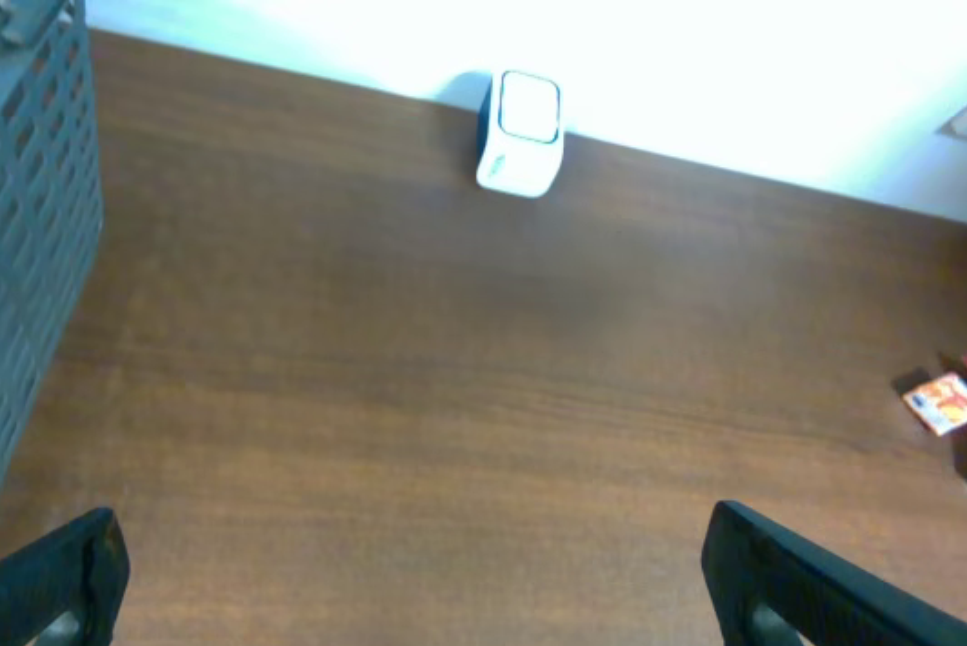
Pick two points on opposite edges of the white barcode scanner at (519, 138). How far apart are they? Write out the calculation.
True size ≈ 13.6 cm
Endpoints: (518, 195), (522, 73)
Apparent size = sqrt((522 - 518)^2 + (195 - 73)^2) = 122 px
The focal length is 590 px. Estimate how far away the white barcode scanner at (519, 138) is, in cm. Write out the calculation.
Depth = focal length * true size / apparent size = 590 * 13.6 / 122 = 65.8 cm
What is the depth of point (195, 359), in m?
0.494
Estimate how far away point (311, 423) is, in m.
0.493
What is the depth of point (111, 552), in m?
0.092
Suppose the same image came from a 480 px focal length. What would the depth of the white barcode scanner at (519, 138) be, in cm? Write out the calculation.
Depth = focal length * true size / apparent size = 480 * 13.6 / 122 = 53.5 cm
